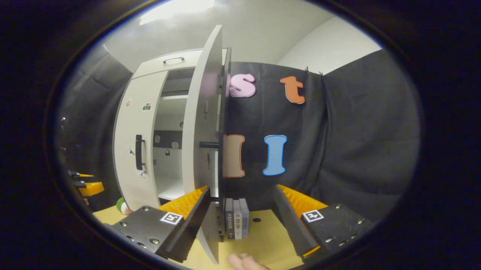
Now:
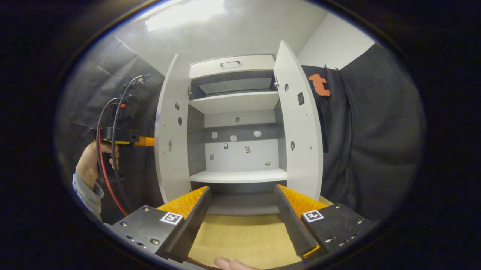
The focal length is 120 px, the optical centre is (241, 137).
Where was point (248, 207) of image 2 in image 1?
hidden
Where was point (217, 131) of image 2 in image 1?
[160, 135]
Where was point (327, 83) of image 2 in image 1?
[304, 88]
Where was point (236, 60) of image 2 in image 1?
[181, 56]
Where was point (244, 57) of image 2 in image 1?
[191, 53]
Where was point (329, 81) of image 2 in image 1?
[307, 86]
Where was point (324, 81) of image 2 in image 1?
[300, 85]
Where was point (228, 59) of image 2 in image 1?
[174, 56]
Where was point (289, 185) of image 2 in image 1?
hidden
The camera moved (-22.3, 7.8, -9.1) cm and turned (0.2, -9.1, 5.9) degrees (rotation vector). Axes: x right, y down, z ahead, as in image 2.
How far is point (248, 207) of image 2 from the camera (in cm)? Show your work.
Match in image 1: hidden, so can't triangulate
Depth by eye ~ 50.4 cm
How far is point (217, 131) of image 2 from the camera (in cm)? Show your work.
Match in image 1: (160, 135)
Lens distortion: too large to triangulate
Depth by eye ~ 75.7 cm
